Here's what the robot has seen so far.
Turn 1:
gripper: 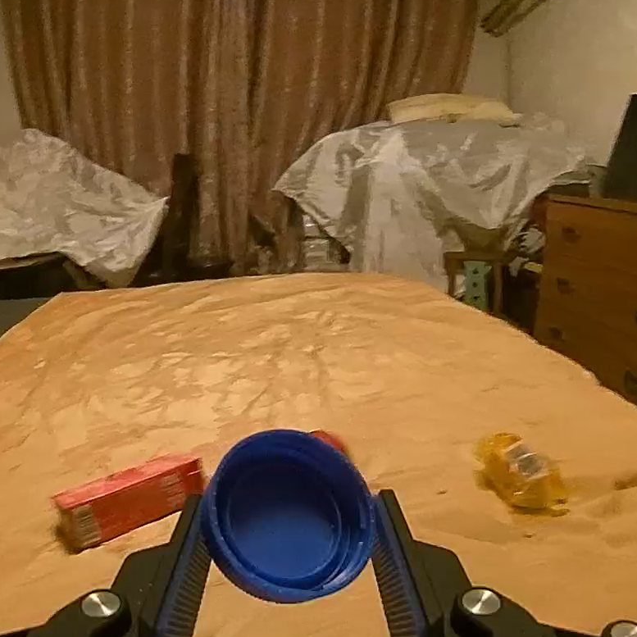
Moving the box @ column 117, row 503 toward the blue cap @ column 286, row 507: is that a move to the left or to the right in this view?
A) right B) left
A)
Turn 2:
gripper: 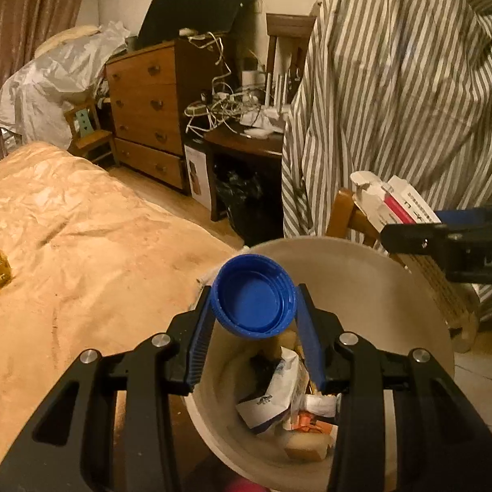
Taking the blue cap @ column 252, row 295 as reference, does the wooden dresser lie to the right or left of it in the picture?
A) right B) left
B)
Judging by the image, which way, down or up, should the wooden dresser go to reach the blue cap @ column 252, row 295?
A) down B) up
A)
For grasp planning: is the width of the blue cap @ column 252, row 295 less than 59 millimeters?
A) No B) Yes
B)
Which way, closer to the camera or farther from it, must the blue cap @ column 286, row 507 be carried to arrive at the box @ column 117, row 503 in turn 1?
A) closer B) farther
B)
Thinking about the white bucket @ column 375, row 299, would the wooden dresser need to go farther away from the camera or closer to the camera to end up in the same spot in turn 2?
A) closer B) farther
A)
